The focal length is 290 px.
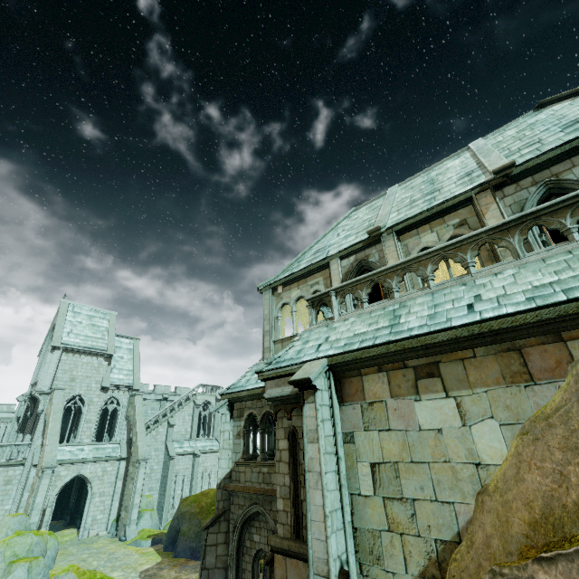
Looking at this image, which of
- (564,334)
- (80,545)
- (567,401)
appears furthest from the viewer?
(80,545)

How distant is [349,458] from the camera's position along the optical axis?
6824 millimetres

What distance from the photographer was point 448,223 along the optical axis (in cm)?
1041

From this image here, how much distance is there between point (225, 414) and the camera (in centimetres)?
1305

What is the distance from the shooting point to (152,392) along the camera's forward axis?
118ft

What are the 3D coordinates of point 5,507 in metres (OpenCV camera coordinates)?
(-22.18, 17.09, 22.64)

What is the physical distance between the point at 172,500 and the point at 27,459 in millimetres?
14265

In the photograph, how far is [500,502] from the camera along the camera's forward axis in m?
3.55

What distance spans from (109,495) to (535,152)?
38.4m

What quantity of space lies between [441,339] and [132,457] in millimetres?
30946

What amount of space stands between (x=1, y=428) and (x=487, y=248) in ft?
234

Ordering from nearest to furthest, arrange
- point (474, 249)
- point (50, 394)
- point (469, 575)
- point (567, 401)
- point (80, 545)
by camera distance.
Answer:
point (567, 401) < point (469, 575) < point (474, 249) < point (80, 545) < point (50, 394)

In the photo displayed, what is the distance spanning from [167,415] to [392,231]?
111ft

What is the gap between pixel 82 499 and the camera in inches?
1185

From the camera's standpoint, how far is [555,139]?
31.4 ft

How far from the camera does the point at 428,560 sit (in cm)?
529

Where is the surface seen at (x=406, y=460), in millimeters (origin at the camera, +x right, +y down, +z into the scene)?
(2441, 3553, 6031)

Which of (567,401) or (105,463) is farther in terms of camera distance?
(105,463)

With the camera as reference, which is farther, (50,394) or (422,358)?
(50,394)

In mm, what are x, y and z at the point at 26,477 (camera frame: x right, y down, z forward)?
(-21319, 15228, 23484)

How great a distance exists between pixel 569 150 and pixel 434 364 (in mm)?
7904

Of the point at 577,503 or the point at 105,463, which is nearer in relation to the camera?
the point at 577,503

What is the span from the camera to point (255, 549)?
10492mm
